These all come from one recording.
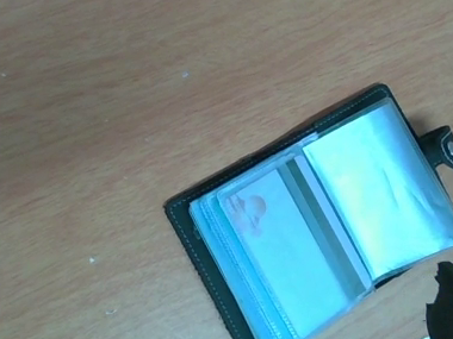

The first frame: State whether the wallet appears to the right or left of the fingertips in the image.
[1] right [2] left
1
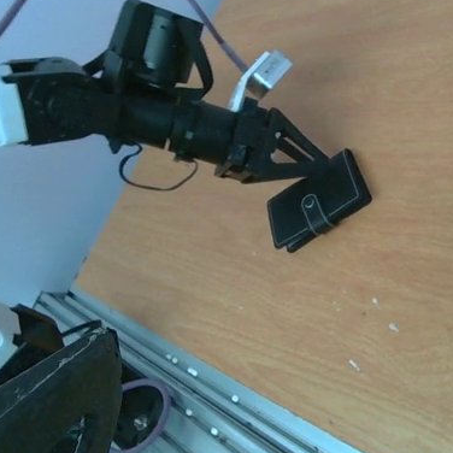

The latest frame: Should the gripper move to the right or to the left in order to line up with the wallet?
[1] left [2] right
2
